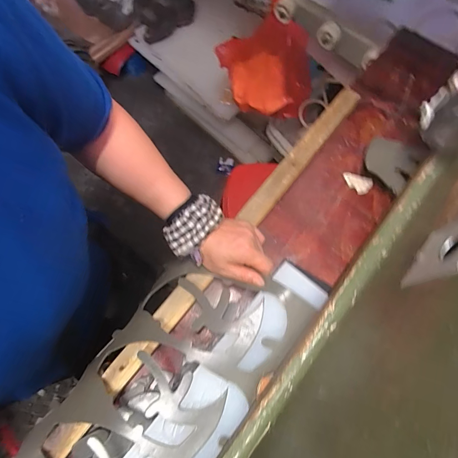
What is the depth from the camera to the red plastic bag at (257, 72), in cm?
92.4
